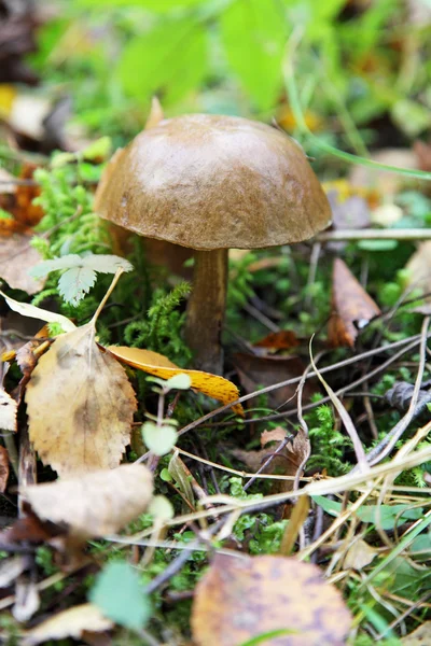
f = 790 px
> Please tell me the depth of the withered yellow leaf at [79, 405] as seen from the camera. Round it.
About 21 cm
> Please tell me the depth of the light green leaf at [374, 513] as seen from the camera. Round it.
About 20 cm
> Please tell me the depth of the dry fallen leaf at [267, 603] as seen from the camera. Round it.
About 18 cm
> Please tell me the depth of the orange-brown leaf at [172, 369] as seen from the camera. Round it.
About 22 cm
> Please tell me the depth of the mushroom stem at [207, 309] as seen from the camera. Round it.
About 27 cm
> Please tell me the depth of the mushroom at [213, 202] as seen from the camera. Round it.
About 22 cm
